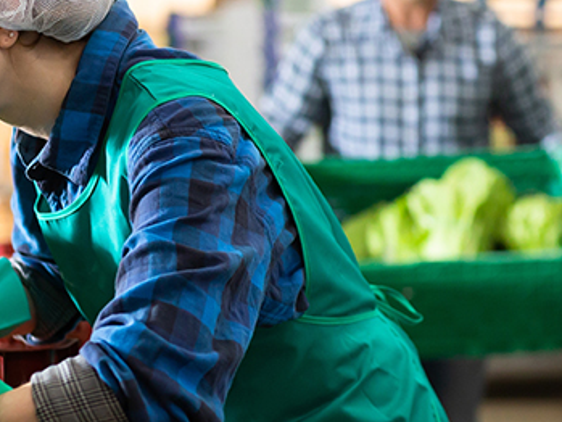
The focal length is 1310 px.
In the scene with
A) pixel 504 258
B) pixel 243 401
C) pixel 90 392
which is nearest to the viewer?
pixel 90 392

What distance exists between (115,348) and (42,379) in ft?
0.24

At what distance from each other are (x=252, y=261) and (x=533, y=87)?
7.85 feet

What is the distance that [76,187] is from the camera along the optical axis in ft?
4.59

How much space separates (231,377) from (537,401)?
5799mm

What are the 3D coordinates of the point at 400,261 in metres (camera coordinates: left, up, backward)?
(-0.25, -0.11, -2.72)

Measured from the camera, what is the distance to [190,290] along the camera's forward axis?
3.69 ft

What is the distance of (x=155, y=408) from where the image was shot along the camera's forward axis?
111 centimetres

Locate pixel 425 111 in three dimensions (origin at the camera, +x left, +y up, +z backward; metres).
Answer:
(-0.38, 0.26, -3.38)

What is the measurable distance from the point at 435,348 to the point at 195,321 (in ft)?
5.29

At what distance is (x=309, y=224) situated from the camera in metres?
1.35

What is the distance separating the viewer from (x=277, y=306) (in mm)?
1310

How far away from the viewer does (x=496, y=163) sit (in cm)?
302

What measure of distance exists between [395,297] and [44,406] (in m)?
0.67

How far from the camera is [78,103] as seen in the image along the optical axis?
4.38 ft

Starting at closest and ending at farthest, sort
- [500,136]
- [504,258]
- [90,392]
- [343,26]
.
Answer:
[90,392] < [504,258] < [343,26] < [500,136]

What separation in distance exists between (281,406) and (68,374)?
30 centimetres

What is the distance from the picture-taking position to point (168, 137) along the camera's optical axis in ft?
3.99

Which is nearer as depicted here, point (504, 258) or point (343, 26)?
point (504, 258)

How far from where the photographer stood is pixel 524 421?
627 centimetres

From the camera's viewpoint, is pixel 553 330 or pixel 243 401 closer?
pixel 243 401

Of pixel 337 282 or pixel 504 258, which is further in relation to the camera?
pixel 504 258

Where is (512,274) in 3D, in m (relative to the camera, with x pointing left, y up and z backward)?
(-0.47, -0.13, -2.66)
